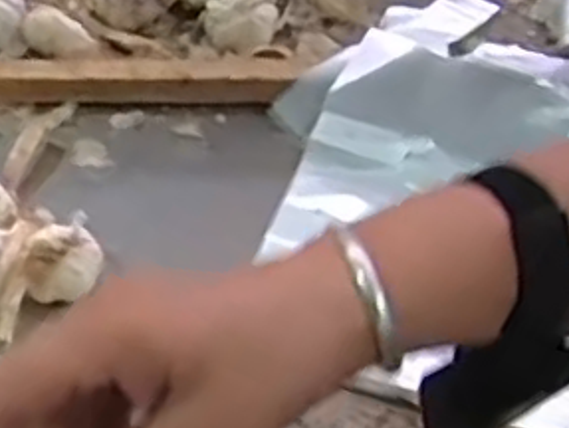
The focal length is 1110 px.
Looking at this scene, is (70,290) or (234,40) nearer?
(70,290)

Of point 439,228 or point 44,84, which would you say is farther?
point 44,84

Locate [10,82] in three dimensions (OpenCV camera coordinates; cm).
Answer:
(-19.3, -9.3, 78.6)

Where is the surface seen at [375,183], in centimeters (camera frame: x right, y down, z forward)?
(6.0, -2.0, 73.0)

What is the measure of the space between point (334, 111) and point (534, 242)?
37.3 centimetres

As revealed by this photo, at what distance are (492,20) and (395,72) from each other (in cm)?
12.2

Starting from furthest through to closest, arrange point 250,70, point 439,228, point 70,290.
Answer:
1. point 250,70
2. point 70,290
3. point 439,228

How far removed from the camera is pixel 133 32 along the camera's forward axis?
2.678 ft

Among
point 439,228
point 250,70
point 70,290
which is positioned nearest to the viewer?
point 439,228

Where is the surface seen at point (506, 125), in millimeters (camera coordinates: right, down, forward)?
(147, -58, 725)

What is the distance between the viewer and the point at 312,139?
29.53 inches

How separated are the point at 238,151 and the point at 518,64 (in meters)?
0.201

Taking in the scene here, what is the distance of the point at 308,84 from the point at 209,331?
0.432 meters

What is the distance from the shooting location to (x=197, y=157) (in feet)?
2.532

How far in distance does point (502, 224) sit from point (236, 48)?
1.452ft

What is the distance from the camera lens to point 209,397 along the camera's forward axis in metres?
0.349

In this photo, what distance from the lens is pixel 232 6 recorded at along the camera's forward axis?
0.791 metres

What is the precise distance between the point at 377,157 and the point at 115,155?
181mm

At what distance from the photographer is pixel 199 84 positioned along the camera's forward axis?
775 millimetres

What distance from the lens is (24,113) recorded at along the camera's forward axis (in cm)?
80.6

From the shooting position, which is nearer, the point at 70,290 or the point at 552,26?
the point at 70,290

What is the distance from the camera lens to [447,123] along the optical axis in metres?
0.730

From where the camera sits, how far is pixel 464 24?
2.603 ft
